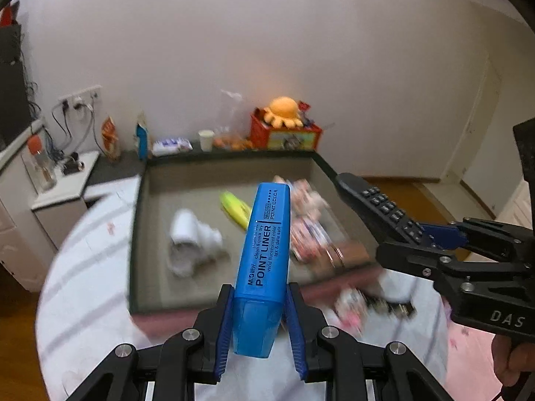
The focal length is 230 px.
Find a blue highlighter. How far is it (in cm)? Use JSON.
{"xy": [264, 255], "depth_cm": 11.8}
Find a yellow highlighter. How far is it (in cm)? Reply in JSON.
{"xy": [235, 207], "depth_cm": 29.6}
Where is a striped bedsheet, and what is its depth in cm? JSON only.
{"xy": [89, 266], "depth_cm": 22.2}
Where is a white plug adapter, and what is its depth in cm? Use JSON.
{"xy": [189, 244], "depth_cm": 21.9}
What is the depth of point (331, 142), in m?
1.40
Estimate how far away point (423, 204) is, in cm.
179.1
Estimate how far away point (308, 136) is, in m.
1.03
